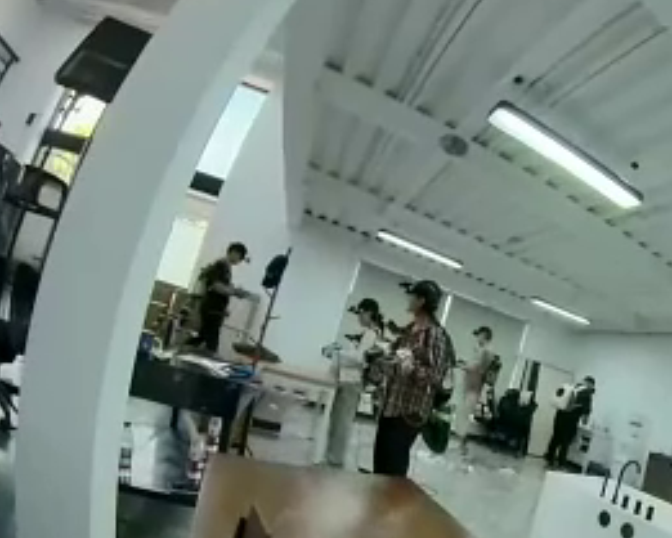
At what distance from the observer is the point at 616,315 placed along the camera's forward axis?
13.592 ft

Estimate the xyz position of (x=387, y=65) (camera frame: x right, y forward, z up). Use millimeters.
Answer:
(257, 2641, 1368)

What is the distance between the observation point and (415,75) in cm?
261.2

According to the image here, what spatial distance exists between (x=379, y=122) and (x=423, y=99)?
34.8 centimetres

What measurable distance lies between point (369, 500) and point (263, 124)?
6.701 m

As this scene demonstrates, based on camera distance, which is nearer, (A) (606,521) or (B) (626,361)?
(A) (606,521)

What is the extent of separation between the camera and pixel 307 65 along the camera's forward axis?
8.847 ft

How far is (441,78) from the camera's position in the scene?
2.510m

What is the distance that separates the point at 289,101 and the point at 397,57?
0.939 metres

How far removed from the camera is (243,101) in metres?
7.027

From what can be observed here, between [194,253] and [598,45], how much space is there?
6035mm

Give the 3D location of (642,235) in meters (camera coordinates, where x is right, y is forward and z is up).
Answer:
(2.680, 2.845, 0.457)

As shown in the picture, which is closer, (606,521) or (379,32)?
(606,521)

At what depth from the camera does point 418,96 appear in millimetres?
2790

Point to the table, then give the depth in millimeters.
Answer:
[328, 513], 775 millimeters

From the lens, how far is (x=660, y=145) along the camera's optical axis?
6.179ft

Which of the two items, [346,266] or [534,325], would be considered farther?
[346,266]

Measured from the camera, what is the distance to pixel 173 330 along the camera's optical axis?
6.757ft
